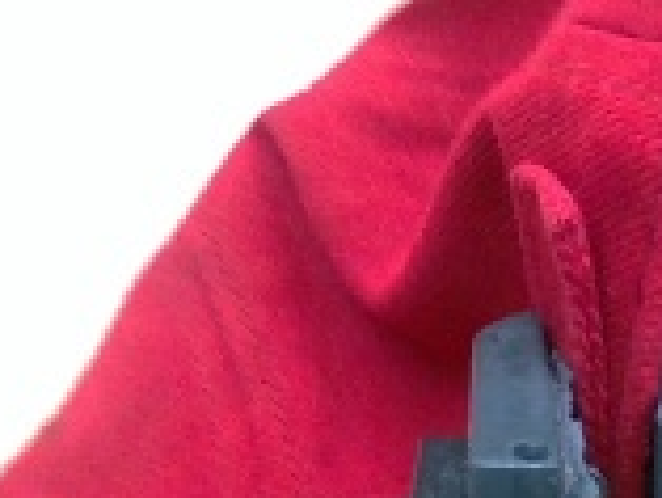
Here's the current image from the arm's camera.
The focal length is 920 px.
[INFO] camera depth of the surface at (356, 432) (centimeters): 16.7
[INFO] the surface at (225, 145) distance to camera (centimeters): 25.9
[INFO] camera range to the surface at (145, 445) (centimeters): 16.8
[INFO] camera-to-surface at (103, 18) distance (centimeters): 29.8
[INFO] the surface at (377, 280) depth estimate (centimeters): 17.4
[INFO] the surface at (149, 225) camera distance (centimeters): 24.0
